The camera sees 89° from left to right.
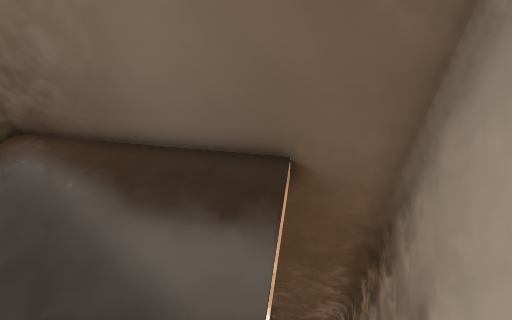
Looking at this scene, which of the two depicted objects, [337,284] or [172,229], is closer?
[172,229]

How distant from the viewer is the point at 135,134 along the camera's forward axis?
0.372m

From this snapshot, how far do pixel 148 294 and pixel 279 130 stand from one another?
0.215 meters

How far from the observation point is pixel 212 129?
337 mm

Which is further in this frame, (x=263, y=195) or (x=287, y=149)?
(x=287, y=149)

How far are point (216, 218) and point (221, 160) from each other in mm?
91

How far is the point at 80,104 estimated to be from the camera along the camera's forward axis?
0.353m

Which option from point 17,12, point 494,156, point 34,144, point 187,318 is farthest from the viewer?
point 34,144

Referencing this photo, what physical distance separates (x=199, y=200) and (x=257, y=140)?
104 millimetres

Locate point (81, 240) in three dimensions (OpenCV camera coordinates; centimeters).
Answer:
(-18.2, 8.4, 27.3)

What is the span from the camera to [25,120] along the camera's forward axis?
399mm

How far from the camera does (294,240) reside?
0.485 metres

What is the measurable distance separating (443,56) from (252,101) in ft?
0.598

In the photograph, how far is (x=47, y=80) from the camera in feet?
1.100

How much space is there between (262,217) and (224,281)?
74mm

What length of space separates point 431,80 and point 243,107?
189 mm

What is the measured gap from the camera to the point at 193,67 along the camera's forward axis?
0.925 ft

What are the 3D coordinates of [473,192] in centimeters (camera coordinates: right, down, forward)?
(16.9, 2.5, 20.3)

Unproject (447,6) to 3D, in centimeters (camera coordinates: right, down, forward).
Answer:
(14.9, -11.9, 20.3)

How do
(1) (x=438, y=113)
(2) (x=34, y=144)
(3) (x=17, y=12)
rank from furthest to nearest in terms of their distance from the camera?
(2) (x=34, y=144), (3) (x=17, y=12), (1) (x=438, y=113)

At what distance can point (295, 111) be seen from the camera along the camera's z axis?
0.295m

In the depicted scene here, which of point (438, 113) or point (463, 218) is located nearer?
point (463, 218)

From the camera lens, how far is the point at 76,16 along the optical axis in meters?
0.268
